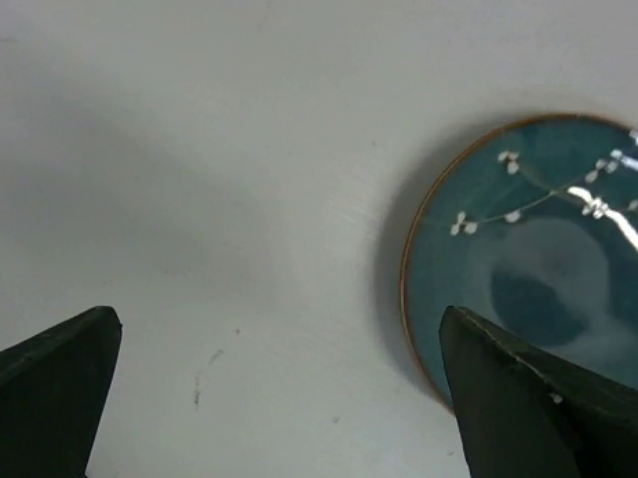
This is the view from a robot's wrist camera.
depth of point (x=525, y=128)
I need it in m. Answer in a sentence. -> The distance between the lens and point (x=525, y=128) is 0.340 metres.
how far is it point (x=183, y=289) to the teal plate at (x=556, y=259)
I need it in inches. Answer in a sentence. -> Going straight from point (x=183, y=289) to the teal plate at (x=556, y=259) covers 9.4 inches.
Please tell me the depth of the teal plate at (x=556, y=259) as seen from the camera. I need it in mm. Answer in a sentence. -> In this image, the depth of the teal plate at (x=556, y=259) is roughly 346 millimetres.
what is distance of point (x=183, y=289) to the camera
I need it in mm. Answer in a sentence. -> The estimated depth of point (x=183, y=289) from the camera is 351 millimetres.
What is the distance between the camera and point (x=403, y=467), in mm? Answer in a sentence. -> The range from the camera to point (x=403, y=467) is 372 millimetres.
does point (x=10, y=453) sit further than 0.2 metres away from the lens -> nope
